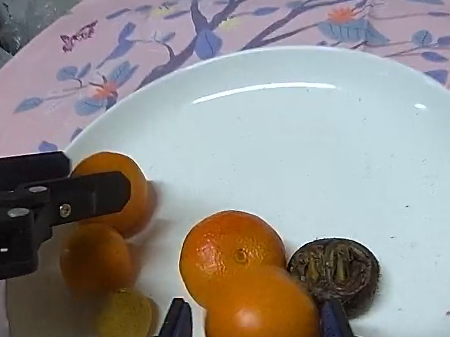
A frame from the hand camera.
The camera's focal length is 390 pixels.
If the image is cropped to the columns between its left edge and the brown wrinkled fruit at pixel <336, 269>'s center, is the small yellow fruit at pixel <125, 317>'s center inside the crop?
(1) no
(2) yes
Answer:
(2) yes
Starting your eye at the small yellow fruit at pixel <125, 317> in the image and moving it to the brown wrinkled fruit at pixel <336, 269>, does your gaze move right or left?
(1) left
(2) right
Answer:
(2) right
